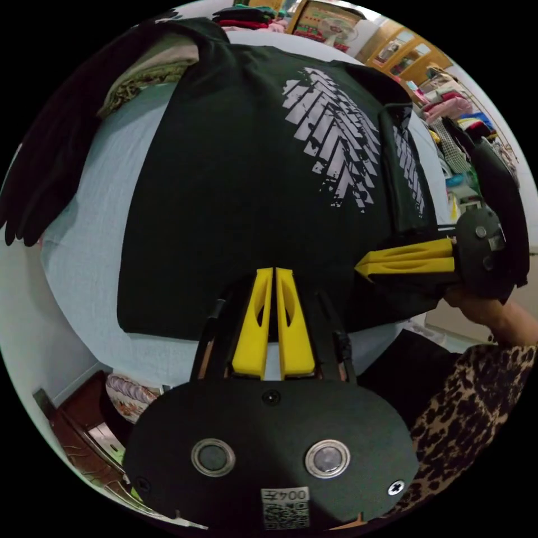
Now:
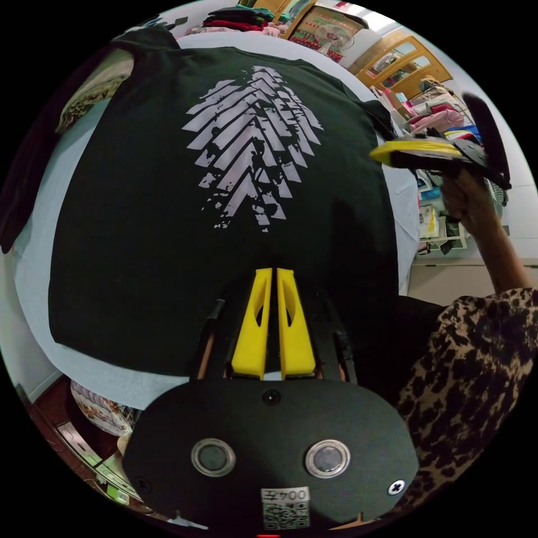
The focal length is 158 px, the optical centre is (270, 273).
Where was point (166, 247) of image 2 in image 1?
[295, 218]
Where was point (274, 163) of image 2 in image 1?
[358, 159]
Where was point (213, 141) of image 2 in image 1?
[313, 135]
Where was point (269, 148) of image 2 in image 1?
[352, 146]
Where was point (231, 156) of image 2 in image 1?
[330, 150]
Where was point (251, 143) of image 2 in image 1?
[340, 141]
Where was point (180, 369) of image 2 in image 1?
hidden
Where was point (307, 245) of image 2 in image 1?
[387, 223]
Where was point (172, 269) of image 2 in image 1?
[302, 237]
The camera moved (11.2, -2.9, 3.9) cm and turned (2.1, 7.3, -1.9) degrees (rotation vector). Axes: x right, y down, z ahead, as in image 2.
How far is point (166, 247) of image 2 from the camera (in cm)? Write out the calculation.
Same point in image 1: (295, 218)
Lens distortion: too large to triangulate
Depth ≈ 13.6 cm
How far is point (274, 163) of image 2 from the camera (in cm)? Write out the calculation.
Same point in image 1: (358, 159)
Lens distortion: too large to triangulate
Depth ≈ 16.7 cm
